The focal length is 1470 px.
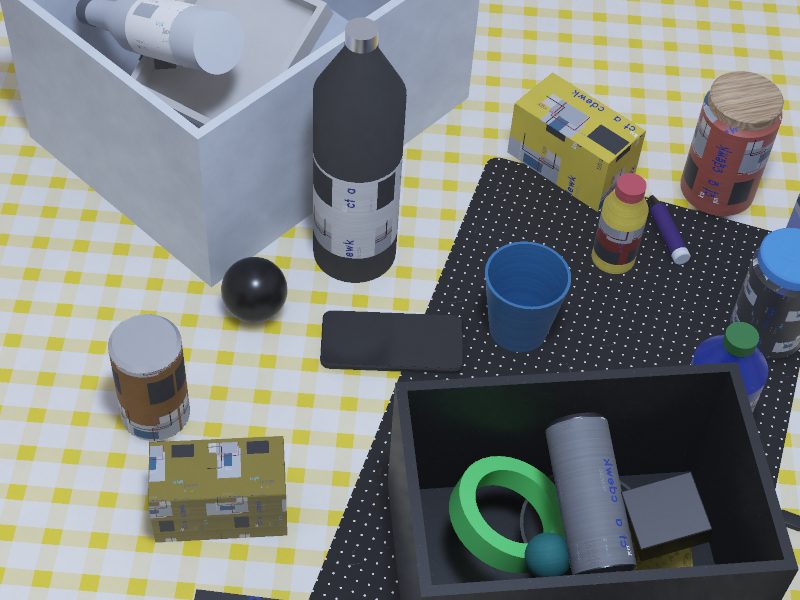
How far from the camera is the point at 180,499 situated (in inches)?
50.29

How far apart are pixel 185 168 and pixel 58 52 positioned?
18.7cm

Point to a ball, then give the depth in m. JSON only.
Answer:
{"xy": [254, 289], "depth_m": 1.441}

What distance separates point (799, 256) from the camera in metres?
1.411

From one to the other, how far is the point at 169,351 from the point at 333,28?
1.949ft

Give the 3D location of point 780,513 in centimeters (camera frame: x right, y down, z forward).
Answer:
(30.8, 17.3, 118.5)

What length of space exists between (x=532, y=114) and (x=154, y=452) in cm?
56.5

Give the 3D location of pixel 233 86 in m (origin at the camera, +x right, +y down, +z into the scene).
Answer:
(-0.170, -0.217, 1.492)

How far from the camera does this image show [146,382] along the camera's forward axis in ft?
4.318

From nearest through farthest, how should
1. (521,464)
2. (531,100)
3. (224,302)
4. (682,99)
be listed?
(521,464), (224,302), (531,100), (682,99)

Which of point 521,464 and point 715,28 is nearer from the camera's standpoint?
point 521,464

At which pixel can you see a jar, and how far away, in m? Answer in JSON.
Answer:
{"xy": [732, 143], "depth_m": 1.512}

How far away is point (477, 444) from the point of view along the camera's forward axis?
4.339ft

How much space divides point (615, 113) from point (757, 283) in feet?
0.892

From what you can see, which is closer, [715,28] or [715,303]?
[715,303]

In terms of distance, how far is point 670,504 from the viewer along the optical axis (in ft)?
3.934

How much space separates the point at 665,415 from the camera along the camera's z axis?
1.316 meters

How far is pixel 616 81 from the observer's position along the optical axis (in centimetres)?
173.1

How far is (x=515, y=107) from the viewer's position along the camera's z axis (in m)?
1.592
